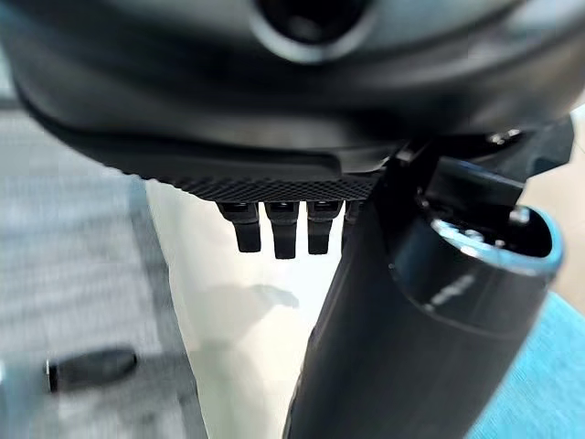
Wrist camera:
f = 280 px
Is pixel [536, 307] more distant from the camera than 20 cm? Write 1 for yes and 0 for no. 0
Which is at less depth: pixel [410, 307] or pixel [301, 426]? Pixel [410, 307].
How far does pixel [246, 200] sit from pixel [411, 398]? 7.6 cm.
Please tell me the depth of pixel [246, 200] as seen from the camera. 9.3 cm.
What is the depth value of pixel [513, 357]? 7.0 cm.
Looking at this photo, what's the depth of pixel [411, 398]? 7.5 cm.
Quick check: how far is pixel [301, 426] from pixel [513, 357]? 6.7 cm.
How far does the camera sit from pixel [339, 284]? 8.4 cm.
